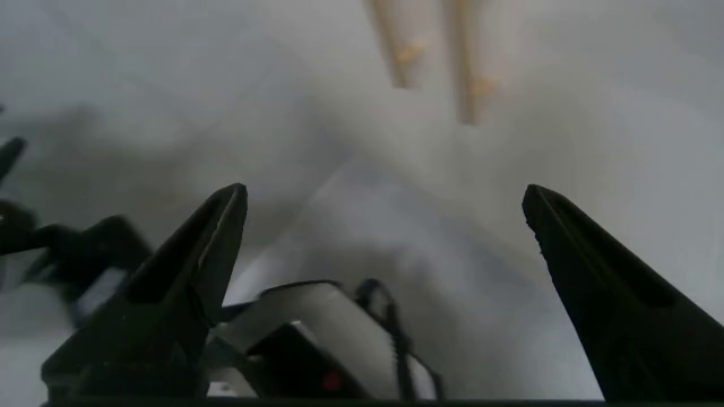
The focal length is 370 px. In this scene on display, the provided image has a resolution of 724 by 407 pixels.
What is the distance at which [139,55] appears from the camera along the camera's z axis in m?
0.599

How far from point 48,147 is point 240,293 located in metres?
0.626

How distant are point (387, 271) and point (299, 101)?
45.3cm

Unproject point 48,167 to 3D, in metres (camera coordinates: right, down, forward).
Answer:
(-0.523, -0.059, 0.610)

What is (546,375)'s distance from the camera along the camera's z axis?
68.3cm

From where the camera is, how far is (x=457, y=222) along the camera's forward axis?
2.784ft

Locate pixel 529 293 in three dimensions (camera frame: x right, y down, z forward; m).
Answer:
(0.341, 0.182, 0.740)

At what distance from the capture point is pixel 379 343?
0.631 meters

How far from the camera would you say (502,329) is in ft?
2.427

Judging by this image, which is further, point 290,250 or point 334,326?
point 290,250

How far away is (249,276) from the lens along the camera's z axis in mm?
1087

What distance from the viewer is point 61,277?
507mm

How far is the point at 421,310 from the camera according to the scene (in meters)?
0.825

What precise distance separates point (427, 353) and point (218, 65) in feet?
2.372

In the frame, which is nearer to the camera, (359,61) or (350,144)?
(359,61)

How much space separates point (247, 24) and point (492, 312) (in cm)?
74.1

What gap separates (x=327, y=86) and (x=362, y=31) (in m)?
0.292

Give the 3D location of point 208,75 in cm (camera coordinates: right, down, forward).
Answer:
(-28.5, -24.0, 68.8)

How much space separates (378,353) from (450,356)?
0.227 meters

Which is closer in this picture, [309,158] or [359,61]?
[359,61]

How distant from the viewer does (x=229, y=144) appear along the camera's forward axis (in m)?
0.800
